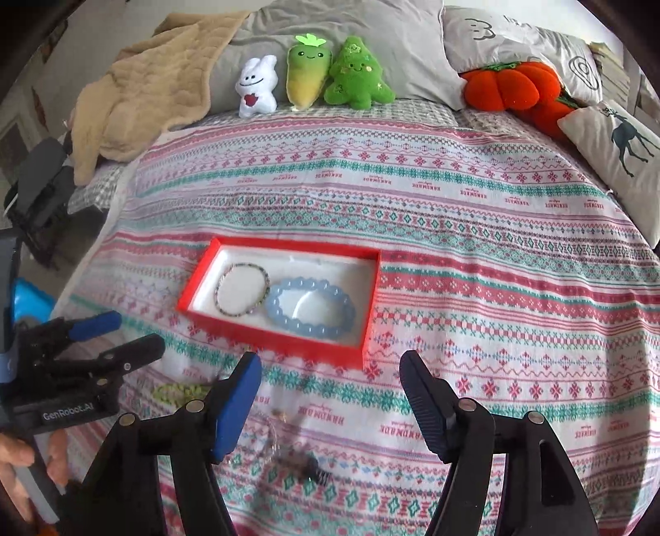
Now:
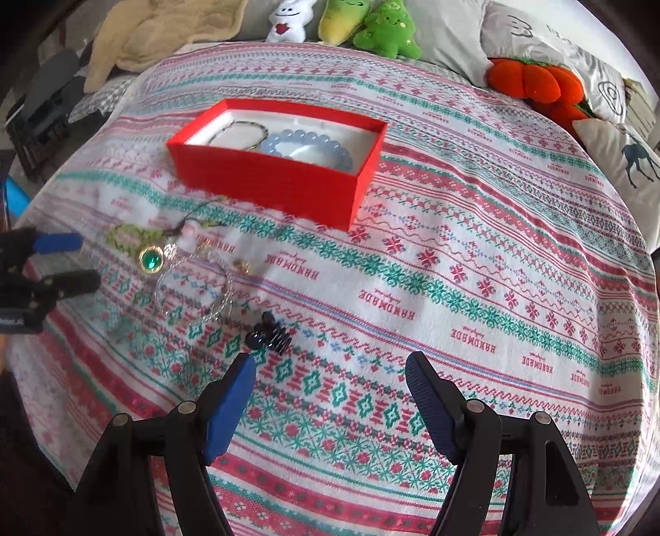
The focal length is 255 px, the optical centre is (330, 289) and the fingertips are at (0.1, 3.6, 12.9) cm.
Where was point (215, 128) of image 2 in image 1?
[215, 274]
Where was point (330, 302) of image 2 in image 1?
[357, 439]
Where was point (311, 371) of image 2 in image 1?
[350, 490]
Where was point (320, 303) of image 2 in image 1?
[350, 441]
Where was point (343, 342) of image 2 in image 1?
[372, 465]
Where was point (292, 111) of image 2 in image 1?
[286, 247]
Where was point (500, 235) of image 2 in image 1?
[503, 325]
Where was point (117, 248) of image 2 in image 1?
[164, 401]
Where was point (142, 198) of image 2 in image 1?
[170, 349]
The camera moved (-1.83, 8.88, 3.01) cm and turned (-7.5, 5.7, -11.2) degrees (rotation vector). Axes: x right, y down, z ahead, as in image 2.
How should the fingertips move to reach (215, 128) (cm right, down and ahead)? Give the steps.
Match in image 1: (215, 274)
Lens distortion: too large to triangulate
Estimated depth ≈ 19.8 cm
Right of the camera ≈ -11.6 cm
Down from the camera ≈ -16.3 cm
Offset = (right, down, depth) - fingertips = (-11.6, -16.3, 19.8) - (0.1, 3.6, 12.9) = (-11.7, -19.9, 6.9) cm
Between the fingers? no
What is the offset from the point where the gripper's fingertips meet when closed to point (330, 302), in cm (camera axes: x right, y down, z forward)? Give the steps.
Match in image 1: (357, 439)
Lens distortion: too large to triangulate
Estimated depth ≈ 16.5 cm
Right of the camera = (x - centre x) * depth / focal length = (330 - 330) * 16.5 / 255 = 0.0 cm
Down from the camera = (y - centre y) * depth / focal length = (302 - 289) * 16.5 / 255 = 0.8 cm
Offset = (right, down, depth) - fingertips = (0.0, 0.8, 16.5) - (0.1, 3.6, 12.9) = (-0.1, -2.8, 3.6) cm
Between the fingers? no
